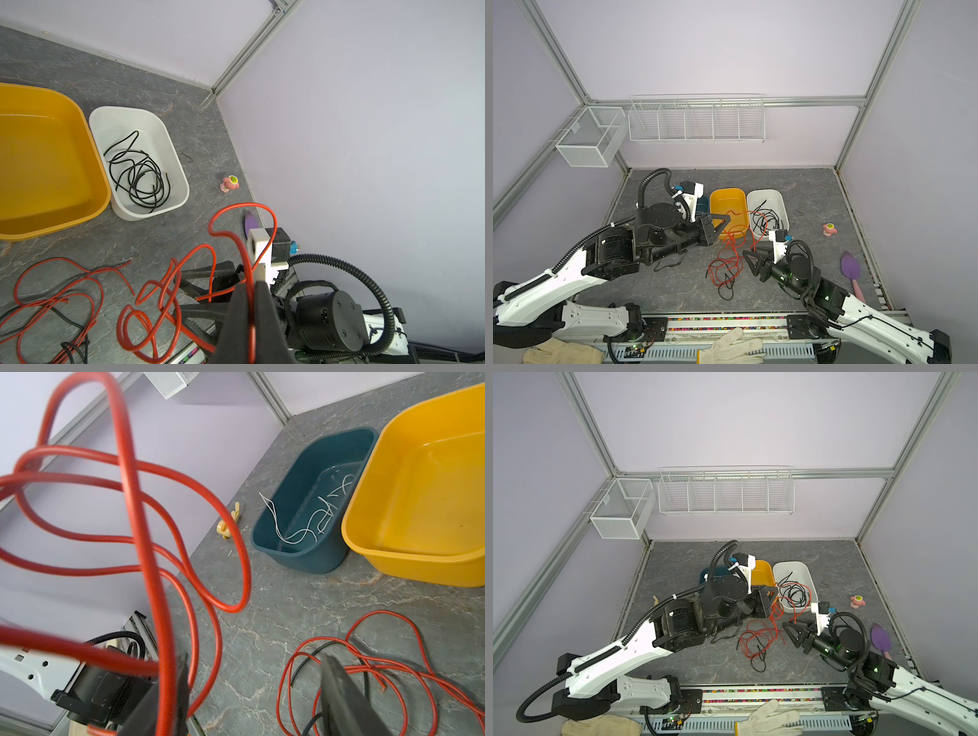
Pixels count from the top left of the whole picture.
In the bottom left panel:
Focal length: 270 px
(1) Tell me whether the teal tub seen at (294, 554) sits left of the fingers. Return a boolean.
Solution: False
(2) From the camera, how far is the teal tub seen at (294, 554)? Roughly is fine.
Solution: It's 363 mm away.
